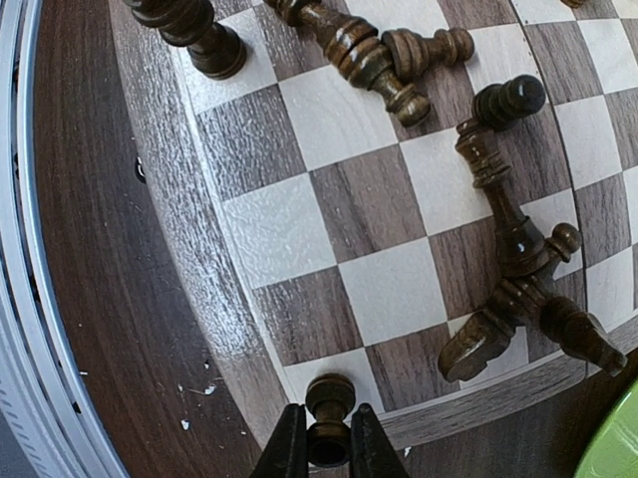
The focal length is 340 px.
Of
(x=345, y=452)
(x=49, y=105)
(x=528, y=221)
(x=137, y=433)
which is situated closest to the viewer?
(x=345, y=452)

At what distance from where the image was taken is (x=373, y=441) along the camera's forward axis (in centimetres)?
6.7

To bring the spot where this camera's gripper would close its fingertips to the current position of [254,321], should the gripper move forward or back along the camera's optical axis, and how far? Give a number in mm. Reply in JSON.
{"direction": "forward", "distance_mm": 19}

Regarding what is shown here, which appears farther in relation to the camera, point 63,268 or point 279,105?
point 63,268

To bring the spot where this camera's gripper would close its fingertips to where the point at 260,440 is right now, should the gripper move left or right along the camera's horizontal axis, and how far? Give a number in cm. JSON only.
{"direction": "left", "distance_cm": 2.8}

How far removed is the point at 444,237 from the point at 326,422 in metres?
0.065

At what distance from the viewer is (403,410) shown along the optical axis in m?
0.114

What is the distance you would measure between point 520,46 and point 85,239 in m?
0.202

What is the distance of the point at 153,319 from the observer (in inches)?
5.58

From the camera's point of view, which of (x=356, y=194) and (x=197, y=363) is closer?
(x=356, y=194)

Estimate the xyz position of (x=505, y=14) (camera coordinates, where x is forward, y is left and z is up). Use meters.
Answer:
(0.088, -0.063, 0.077)

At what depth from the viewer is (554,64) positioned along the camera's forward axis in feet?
0.295

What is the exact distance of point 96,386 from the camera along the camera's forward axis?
153 millimetres

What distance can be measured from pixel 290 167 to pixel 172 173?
41 millimetres

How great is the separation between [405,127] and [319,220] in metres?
0.038

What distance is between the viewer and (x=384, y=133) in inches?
3.91

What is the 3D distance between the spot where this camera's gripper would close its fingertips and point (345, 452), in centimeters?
2.8

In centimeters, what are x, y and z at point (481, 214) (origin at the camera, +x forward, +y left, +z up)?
(10.1, -5.1, 0.7)

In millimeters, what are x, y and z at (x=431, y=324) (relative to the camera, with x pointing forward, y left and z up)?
(108, -36, -30)

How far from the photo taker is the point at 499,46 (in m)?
0.091

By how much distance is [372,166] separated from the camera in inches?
3.98

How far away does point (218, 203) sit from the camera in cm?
10.6

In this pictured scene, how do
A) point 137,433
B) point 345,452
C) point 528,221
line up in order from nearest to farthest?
point 345,452 < point 528,221 < point 137,433

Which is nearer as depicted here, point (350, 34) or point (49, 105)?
point (350, 34)

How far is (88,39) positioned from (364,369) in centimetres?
19.8

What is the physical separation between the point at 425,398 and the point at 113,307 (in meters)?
0.147

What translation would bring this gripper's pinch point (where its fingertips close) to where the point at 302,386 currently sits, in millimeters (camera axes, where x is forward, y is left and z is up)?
(22, 9, 0)
